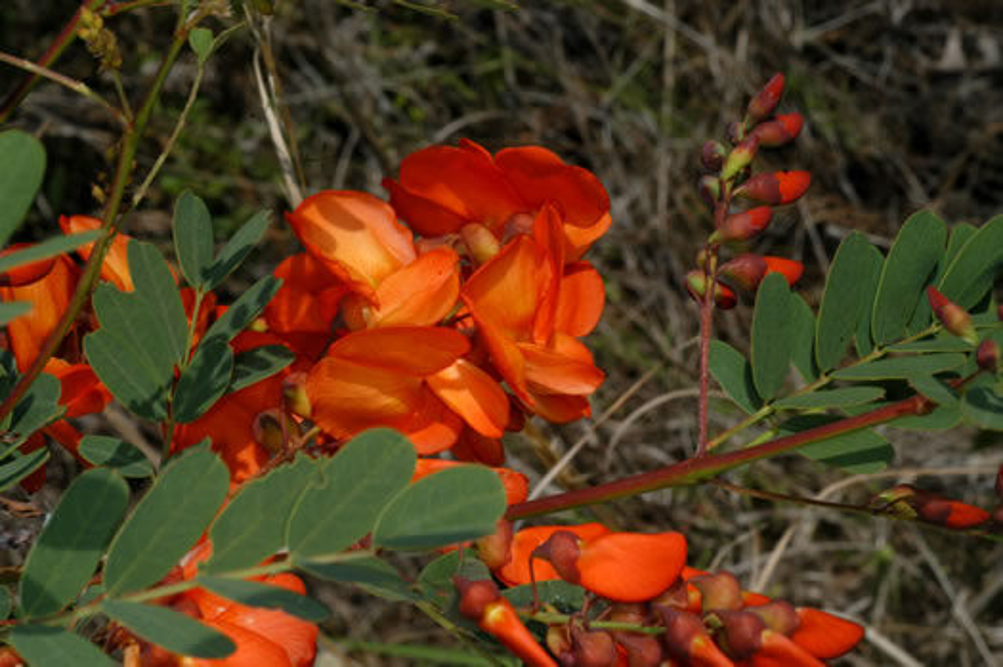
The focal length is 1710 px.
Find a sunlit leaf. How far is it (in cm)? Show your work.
Position in the image: (73, 541)
Edge pixels: (29, 618), (113, 471)
Apparent span = √((113 − 29)² + (618 − 471)²) = 169 px
Actual span ≈ 1.7 cm
Depth = focal length × actual span / apparent span = 1710 × 1.7 / 169 = 17.2 cm
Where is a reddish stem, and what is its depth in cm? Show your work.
Position in the image: (713, 463)
Edge pixels: (507, 516), (931, 402)
Apparent span = √((931 − 507)² + (516 − 402)²) = 439 px
Actual span ≈ 4.8 cm
Depth = focal length × actual span / apparent span = 1710 × 4.8 / 439 = 18.7 cm
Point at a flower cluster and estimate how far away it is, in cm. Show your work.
Position in the image: (751, 190)
Edge pixels: (723, 308), (776, 75)
Apparent span = √((776 − 723)² + (308 − 75)²) = 239 px
Actual span ≈ 2.9 cm
Depth = focal length × actual span / apparent span = 1710 × 2.9 / 239 = 20.7 cm
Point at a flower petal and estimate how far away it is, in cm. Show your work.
Position in the image: (354, 237)
Edge pixels: (297, 207), (405, 264)
Apparent span = √((405 − 297)² + (264 − 207)²) = 122 px
Actual span ≈ 1.5 cm
Depth = focal length × actual span / apparent span = 1710 × 1.5 / 122 = 21.0 cm
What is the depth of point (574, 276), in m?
0.209
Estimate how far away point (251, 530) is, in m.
0.171
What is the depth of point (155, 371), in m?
0.198
